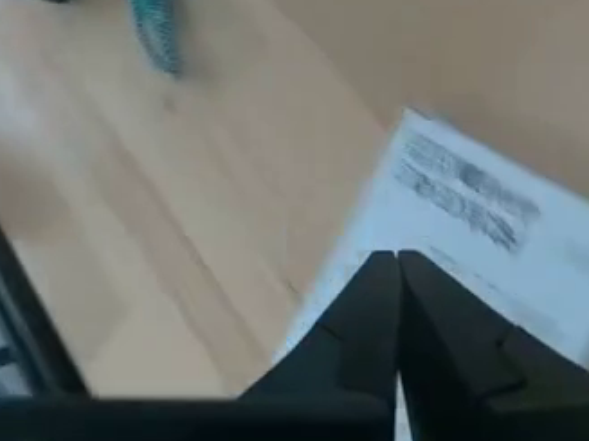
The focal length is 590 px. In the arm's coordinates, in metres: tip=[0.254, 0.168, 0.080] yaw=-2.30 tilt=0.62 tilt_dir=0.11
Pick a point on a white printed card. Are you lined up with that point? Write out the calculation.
White printed card: at (525, 238)
Going straight down, the gripper lands at: (504, 251)
Error right in the picture: about 0.006 m
Error up in the picture: about 0.004 m
Picture right, in the arm's axes = (cos(yaw), sin(yaw)) = (cos(-2.30), sin(-2.30)) = (-0.666, -0.746)
Picture up, in the arm's axes = (-sin(yaw), cos(yaw)) = (0.746, -0.666)
Move = error right * picture right + error up * picture up = 0.006 * (-0.666, -0.746) + 0.004 * (0.746, -0.666) = (-0.001, -0.007) m
New position = tip + move = (0.254, 0.168) + (-0.001, -0.007) = (0.253, 0.161) m
Distance to move = sqrt((-0.001)^2 + (-0.007)^2) = 0.007 m
Lined up (within 0.02 m)? 0.007 < 0.02, so yes
